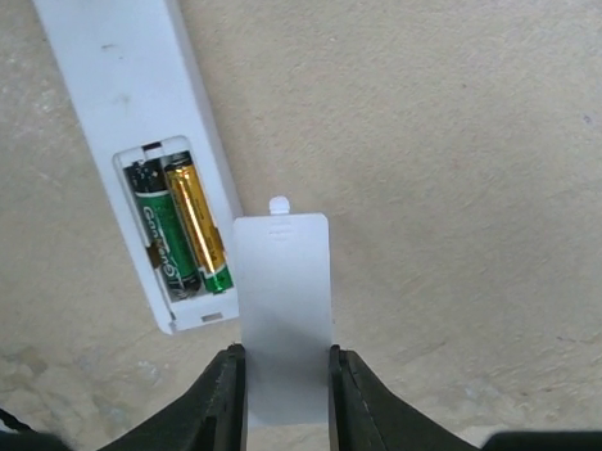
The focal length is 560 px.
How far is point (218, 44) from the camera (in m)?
0.172
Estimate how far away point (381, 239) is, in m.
0.193
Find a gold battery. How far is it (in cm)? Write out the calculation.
Location: (184, 180)
Endpoints: (174, 154), (223, 289)
Span in the image = √((223 − 174)² + (289 − 154)²) = 144 px
Real span ≈ 4.5 cm
Depth = focal length × real span ÷ span in the image = 560 × 4.5 ÷ 144 = 17.5 cm
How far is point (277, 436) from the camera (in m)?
0.222
